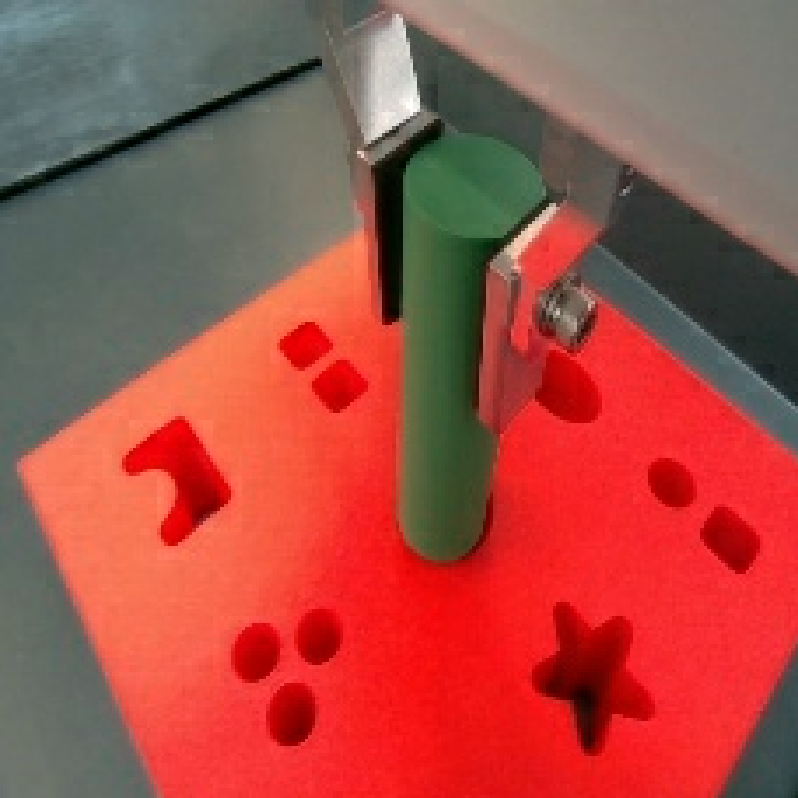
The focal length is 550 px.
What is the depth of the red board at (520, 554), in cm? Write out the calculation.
Actual size ≈ 23.1 cm
Endpoints: (161, 794), (732, 414)
Apparent size = √((732 − 161)² + (794 − 414)²) = 686 px
Distance = focal length × actual size / apparent size = 550 × 23.1 / 686 = 18.5 cm
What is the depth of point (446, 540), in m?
0.180
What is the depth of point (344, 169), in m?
0.397
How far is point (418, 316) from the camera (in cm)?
13.2
